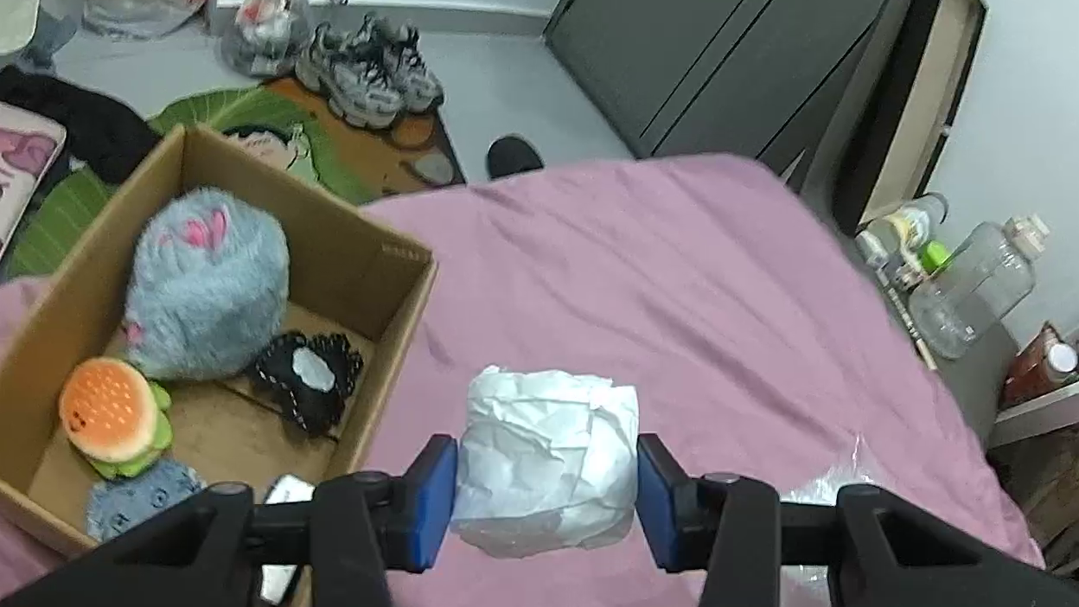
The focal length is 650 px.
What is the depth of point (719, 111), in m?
1.313
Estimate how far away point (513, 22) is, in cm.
154.3
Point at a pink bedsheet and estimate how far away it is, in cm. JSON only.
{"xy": [690, 283], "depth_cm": 51.7}
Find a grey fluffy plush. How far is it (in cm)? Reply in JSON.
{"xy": [209, 278], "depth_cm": 26.6}
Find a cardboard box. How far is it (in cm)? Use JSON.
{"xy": [359, 278], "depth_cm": 32.9}
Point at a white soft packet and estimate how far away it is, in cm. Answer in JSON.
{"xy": [545, 462], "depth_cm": 13.2}
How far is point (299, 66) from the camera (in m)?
1.091
